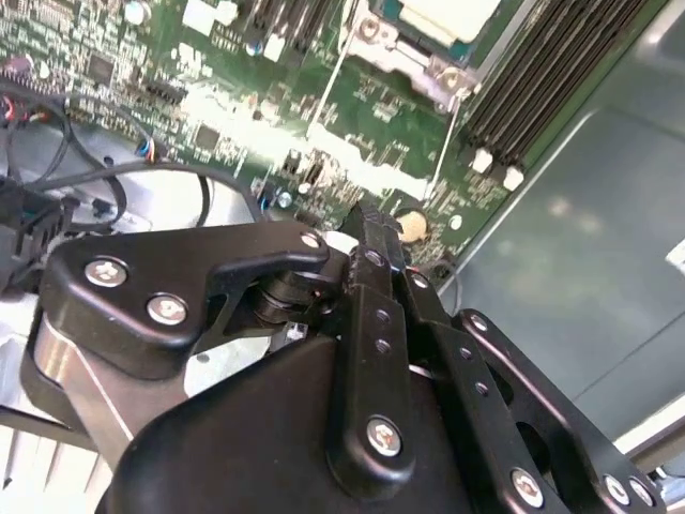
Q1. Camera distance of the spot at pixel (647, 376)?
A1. 5.1 in

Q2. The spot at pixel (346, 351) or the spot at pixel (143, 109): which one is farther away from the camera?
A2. The spot at pixel (143, 109)

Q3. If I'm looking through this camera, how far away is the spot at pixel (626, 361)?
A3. 5.5 in

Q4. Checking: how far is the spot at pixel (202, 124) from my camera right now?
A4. 8.8 in

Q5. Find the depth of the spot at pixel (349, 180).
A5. 9.4 in

